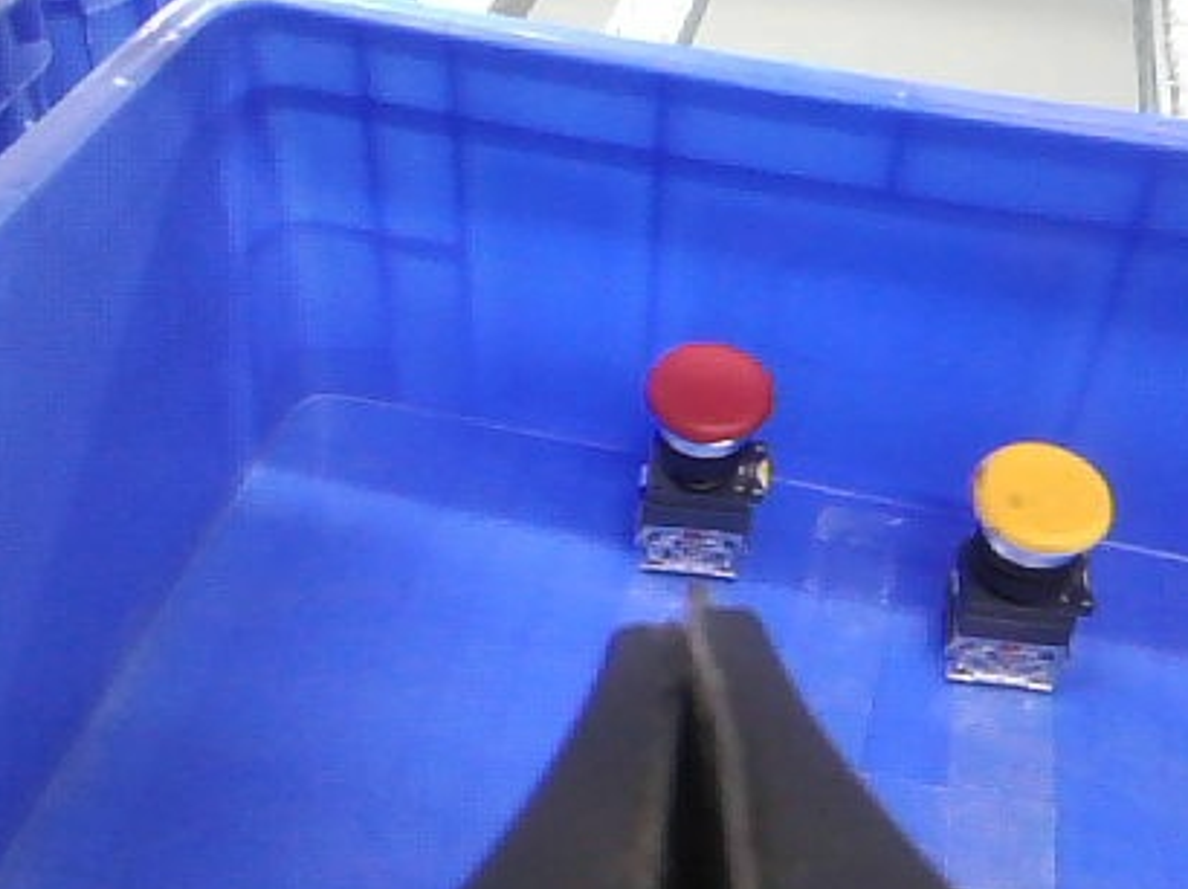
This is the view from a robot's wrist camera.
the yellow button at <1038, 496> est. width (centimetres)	3.8
